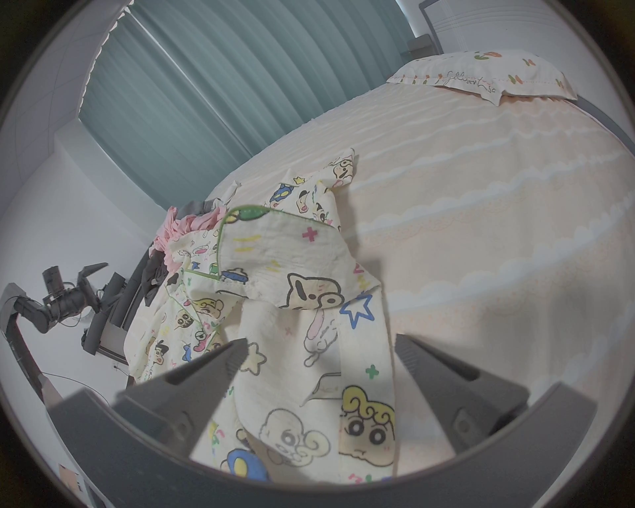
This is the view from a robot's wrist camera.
Which of pixel <190, 143> and pixel <427, 191> is at the greater distance from the camera? Use a full sentence.
Answer:
For pixel <190, 143> versus pixel <427, 191>, the deeper object is pixel <190, 143>.
Looking at this photo, what's the depth of pixel <271, 387>? Use a full sentence.
Answer:
The photo places pixel <271, 387> at a depth of 9.8 cm.
Pixel <300, 232> — depth? Use a full sentence.
Answer:
The camera is separated from pixel <300, 232> by 9.1 cm.
